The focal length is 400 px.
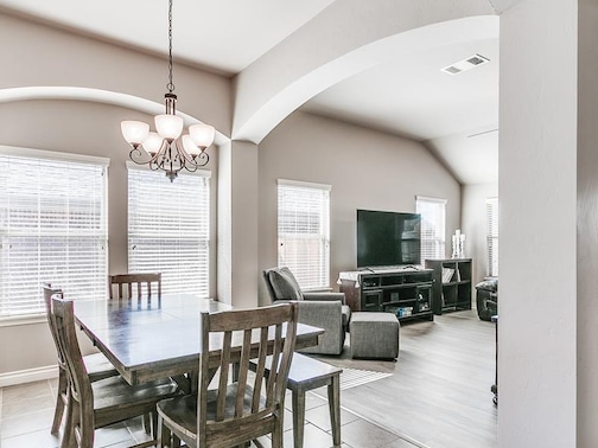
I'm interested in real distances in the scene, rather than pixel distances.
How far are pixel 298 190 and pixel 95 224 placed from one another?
265 cm

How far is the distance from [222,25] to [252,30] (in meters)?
0.27

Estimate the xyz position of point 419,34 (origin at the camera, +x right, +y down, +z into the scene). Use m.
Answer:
(0.82, -1.28, 2.74)

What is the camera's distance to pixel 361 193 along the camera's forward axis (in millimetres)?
6428

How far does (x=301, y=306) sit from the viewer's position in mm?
4384

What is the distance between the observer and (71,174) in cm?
404

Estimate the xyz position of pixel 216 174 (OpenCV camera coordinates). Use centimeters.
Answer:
(-100, -60, 495)

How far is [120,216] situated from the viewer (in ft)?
14.0

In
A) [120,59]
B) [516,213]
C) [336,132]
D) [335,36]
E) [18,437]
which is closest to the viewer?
[516,213]

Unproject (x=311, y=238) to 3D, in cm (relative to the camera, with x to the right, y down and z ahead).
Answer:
(19, 22, 583)

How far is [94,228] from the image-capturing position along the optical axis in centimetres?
414

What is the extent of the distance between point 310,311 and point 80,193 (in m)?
2.64

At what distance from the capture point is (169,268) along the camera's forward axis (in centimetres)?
459

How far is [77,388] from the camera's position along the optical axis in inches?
77.5

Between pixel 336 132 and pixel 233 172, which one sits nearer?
pixel 233 172

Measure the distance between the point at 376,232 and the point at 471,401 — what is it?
3393 mm

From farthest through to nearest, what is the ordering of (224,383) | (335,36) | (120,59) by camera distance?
(120,59) > (335,36) > (224,383)

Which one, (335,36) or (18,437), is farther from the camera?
(335,36)

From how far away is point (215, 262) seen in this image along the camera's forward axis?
491cm

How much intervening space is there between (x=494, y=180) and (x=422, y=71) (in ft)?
13.2

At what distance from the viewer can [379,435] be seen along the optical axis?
263 cm

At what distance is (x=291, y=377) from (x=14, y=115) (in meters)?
3.50

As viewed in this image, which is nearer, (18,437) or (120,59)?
(18,437)
